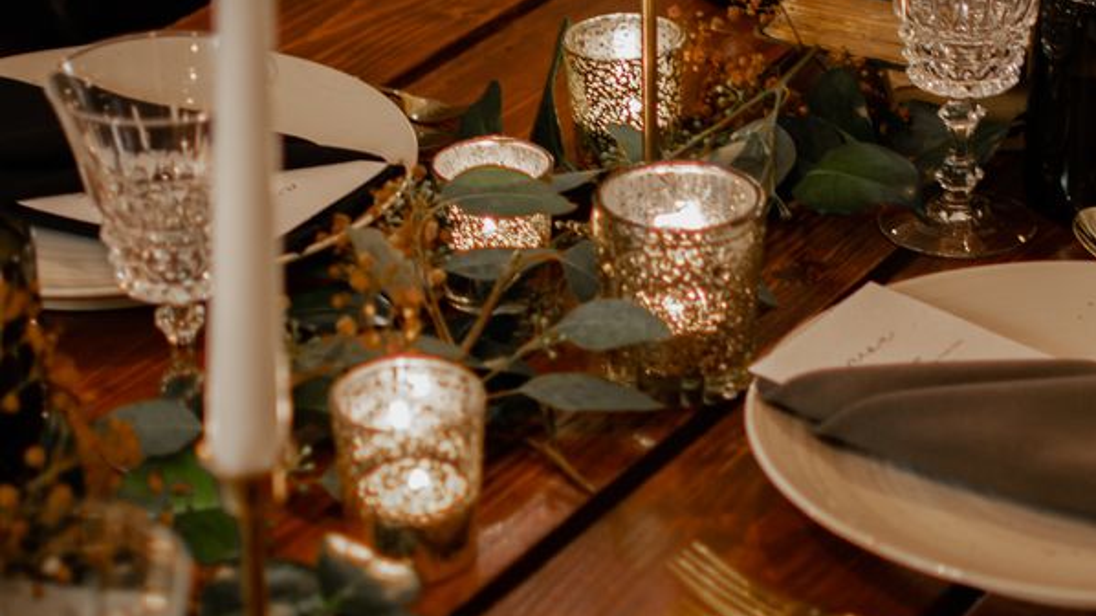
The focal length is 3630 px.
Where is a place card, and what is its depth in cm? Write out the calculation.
Position in the image: (882, 338)
Opposite edges: (750, 367), (1036, 349)
Size in pixels = √((1036 - 750)² + (367 - 349)²) = 287 px
Actual size ≈ 10.2 cm
Distance from the camera = focal length × actual size / size in pixels = 3630 × 10.2 / 287 = 129.0 cm
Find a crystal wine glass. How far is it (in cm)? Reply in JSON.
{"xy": [966, 28], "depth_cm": 138.8}
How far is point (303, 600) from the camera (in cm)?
111.1
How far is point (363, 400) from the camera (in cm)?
121.2
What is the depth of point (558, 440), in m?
1.274
